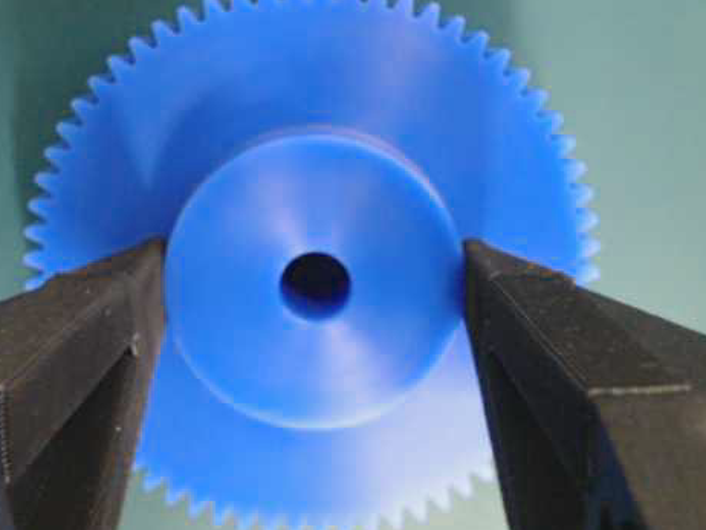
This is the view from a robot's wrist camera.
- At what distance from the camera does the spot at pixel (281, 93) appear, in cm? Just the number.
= 15.9
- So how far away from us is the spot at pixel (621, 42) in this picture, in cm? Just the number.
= 20.2
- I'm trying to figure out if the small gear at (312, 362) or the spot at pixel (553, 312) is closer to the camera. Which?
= spot at pixel (553, 312)
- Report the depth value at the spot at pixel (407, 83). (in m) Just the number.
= 0.160
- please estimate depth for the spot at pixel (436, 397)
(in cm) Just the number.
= 17.0
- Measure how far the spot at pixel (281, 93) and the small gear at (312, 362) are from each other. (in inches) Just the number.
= 1.7
